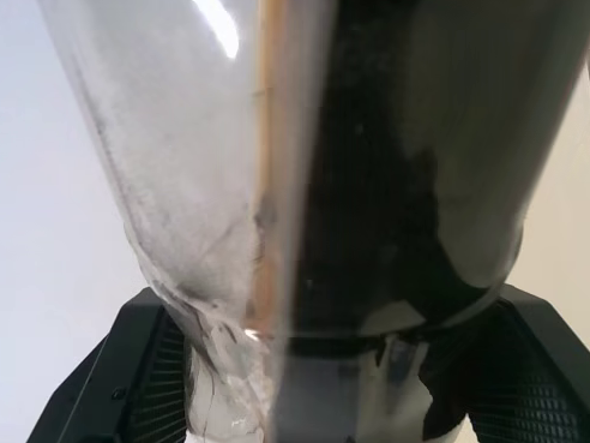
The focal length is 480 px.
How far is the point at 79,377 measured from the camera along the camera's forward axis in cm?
6.5

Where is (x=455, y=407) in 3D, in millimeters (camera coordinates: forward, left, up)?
(79, -27, -31)

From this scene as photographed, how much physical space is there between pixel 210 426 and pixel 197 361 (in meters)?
0.013

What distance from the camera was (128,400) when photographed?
0.061m

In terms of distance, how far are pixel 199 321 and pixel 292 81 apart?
0.035 meters

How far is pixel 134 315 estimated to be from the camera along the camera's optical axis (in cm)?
7.5

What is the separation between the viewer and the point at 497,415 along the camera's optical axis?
0.244 ft

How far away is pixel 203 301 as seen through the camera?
65 millimetres

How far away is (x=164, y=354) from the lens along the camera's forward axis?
70 millimetres

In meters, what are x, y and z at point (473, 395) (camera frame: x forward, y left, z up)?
(0.080, -0.031, -0.030)

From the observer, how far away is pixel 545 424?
65mm

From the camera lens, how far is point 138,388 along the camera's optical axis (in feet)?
0.207

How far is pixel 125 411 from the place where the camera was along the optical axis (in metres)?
0.060

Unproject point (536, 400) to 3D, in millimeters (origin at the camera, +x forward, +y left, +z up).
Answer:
(67, -35, -26)
